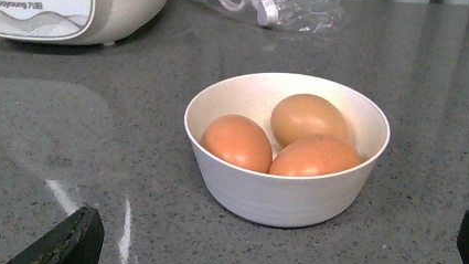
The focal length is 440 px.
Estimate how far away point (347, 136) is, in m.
0.279
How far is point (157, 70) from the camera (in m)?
0.434
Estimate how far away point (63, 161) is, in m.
0.300
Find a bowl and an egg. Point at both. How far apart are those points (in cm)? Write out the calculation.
Bowl: at (264, 199), depth ≈ 22.7 cm
Egg: at (232, 138), depth ≈ 25.0 cm
Difference in the image plane ≈ 3.5 cm
Depth difference = 25.0 − 22.7 = 2.3 cm
Distance = √(difference in the image plane² + depth difference²) = √(3.5² + 2.3²) = 4.2 cm
